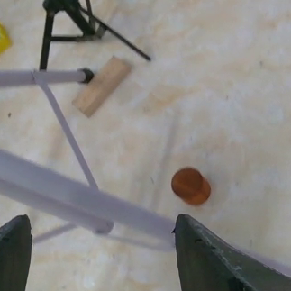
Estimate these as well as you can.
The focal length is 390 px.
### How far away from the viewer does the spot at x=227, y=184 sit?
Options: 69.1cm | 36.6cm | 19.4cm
36.6cm

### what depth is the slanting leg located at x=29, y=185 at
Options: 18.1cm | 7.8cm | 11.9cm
18.1cm

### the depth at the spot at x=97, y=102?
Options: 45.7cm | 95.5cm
45.7cm

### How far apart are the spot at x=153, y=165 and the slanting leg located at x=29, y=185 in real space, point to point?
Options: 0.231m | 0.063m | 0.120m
0.231m

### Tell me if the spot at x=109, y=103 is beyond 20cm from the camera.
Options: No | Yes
Yes

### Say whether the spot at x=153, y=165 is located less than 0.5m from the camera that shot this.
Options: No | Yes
Yes

